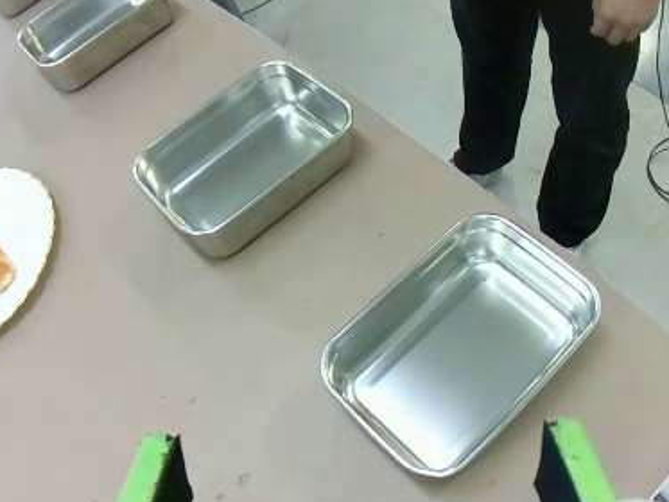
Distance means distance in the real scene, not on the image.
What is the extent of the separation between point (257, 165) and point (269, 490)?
301 mm

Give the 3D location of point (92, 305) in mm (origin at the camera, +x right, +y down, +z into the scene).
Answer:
(-217, 48, 554)

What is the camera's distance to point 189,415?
48.5 cm

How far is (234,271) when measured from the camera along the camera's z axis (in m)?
0.548

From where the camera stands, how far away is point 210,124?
1.954 ft

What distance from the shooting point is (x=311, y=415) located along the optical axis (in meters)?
0.470

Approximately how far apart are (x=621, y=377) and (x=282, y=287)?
27.9 cm

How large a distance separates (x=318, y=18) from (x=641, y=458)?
6.319 feet

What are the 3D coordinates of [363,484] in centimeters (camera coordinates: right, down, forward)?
(2.1, 16.5, 43.7)

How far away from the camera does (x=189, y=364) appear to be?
50.9 cm

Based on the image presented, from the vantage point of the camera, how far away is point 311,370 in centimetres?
49.0

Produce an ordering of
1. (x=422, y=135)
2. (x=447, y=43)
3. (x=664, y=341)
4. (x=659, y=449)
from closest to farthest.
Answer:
(x=659, y=449) < (x=664, y=341) < (x=422, y=135) < (x=447, y=43)

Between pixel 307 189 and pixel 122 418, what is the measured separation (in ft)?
0.820

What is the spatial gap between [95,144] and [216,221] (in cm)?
19.2

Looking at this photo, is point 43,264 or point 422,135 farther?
point 422,135

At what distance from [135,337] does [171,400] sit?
6.9 cm

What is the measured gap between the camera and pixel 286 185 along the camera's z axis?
0.533m

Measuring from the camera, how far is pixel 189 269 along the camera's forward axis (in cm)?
55.7

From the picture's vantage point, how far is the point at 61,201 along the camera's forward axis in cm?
62.7

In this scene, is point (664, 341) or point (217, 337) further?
point (217, 337)

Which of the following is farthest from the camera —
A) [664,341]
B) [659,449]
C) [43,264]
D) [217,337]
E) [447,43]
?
[447,43]

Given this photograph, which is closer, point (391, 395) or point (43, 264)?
point (391, 395)

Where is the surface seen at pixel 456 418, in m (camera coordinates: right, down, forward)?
(0.089, 0.121, 0.454)
